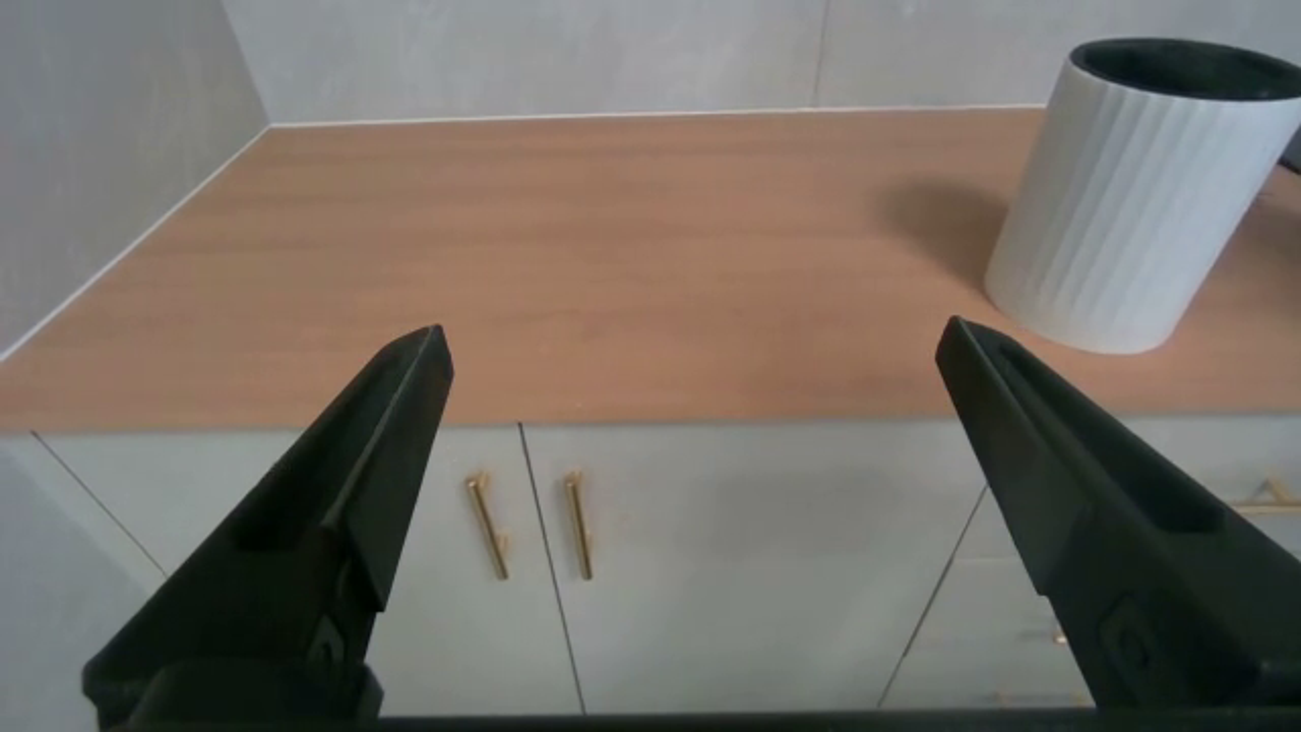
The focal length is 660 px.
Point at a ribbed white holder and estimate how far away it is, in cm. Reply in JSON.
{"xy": [1135, 192], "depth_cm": 44.7}
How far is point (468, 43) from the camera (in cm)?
89.9
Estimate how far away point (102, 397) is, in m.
0.52
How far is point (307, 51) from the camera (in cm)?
90.8
